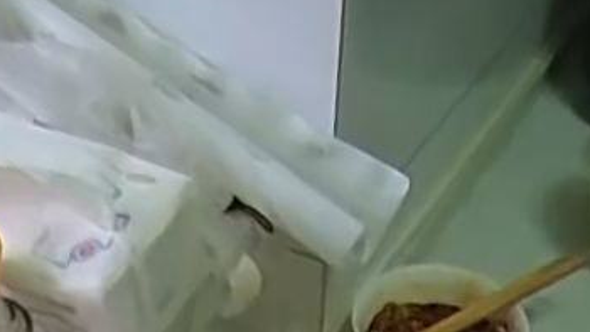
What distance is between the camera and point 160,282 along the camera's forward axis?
1.871ft

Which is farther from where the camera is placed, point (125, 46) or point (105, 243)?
point (125, 46)

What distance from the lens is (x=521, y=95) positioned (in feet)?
3.627

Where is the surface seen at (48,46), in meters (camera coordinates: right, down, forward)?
(-0.147, -0.073, 0.649)

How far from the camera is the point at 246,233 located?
0.657 meters

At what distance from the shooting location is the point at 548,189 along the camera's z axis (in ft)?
3.130

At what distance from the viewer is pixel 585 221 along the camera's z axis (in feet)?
3.210

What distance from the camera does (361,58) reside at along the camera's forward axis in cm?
120.8

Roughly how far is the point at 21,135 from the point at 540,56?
2.334ft

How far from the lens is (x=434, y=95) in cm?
129.8

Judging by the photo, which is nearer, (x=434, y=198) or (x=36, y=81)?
(x=36, y=81)

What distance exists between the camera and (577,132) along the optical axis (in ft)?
3.768

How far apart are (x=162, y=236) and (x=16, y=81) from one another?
0.137m

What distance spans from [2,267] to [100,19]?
0.735 ft

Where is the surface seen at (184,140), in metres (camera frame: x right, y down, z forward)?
(-0.065, -0.015, 0.638)

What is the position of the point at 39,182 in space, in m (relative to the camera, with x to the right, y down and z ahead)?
(-0.126, 0.008, 0.540)

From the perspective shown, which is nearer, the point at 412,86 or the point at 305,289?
the point at 305,289

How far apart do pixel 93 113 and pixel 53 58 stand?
43 millimetres

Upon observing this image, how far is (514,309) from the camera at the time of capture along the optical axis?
78.5cm

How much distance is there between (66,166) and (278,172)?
0.424ft

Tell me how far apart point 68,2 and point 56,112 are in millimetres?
148

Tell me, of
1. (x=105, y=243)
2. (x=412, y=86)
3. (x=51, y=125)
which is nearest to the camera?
(x=105, y=243)

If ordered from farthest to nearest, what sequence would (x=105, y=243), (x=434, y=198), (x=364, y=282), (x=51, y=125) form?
(x=434, y=198) > (x=364, y=282) > (x=51, y=125) > (x=105, y=243)
